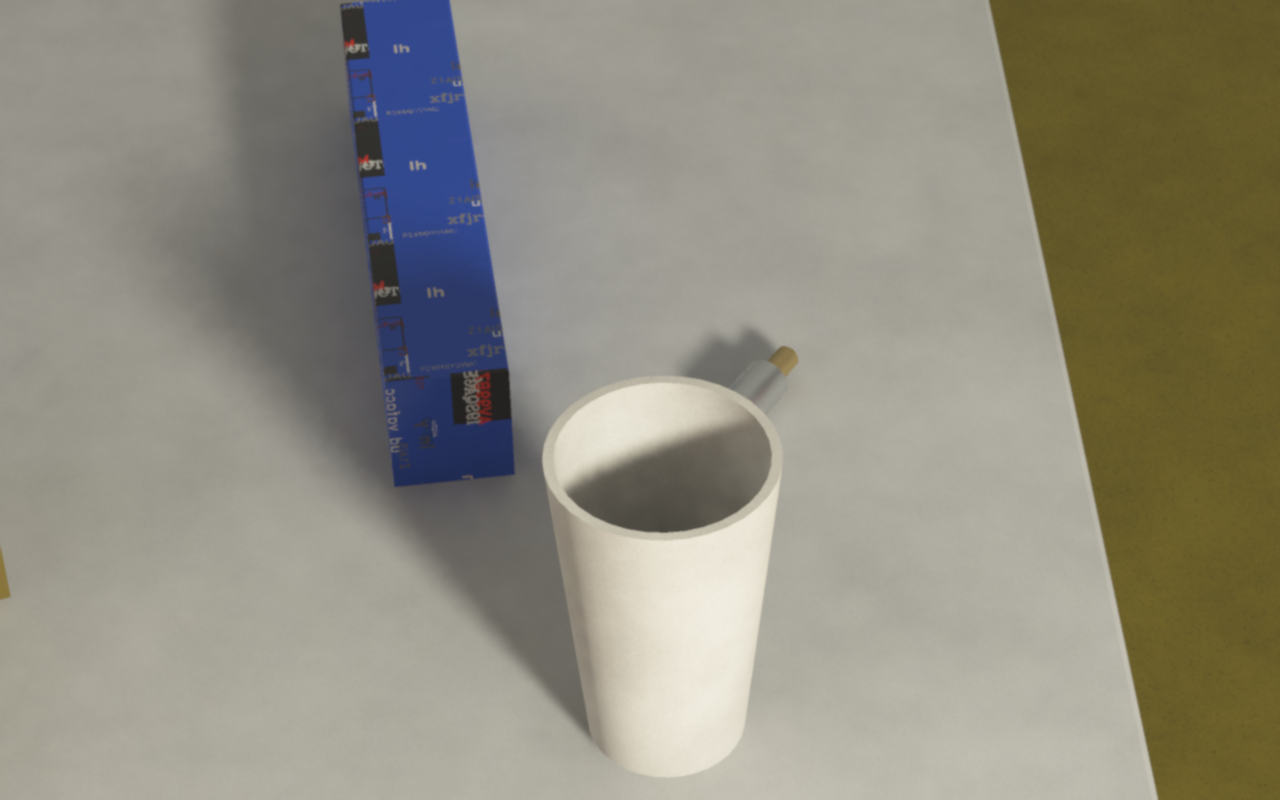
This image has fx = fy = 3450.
How long would a straight line from the cup at pixel (x=664, y=589) to the box at pixel (x=426, y=245) be? approximately 214 mm
Let me know whether the box at pixel (x=426, y=245) is farther from the camera than 600 mm. (yes/no) yes
Judge whether the spot at pixel (x=394, y=112) lies more than 520 mm away from the camera. (yes/no) yes
By how much does the camera's distance to the spot at pixel (x=1174, y=324) exceed its distance to the cup at pixel (x=664, y=589)? approximately 1472 mm
How far off is the spot at pixel (x=370, y=154) from the spot at pixel (x=1219, y=704)? approximately 1128 mm
